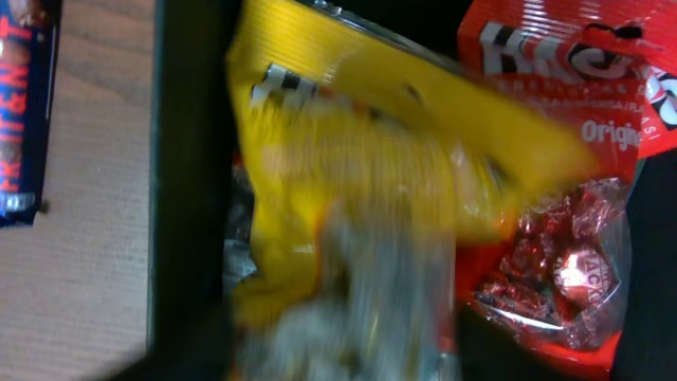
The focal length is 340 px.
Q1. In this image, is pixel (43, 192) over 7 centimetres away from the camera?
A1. yes

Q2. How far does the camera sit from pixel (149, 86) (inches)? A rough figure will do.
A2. 6 inches

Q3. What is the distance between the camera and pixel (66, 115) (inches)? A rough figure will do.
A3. 6 inches

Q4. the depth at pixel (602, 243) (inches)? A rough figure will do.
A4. 5 inches

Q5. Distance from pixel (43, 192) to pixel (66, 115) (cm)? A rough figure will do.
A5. 4 centimetres

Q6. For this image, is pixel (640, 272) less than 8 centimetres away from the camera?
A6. no

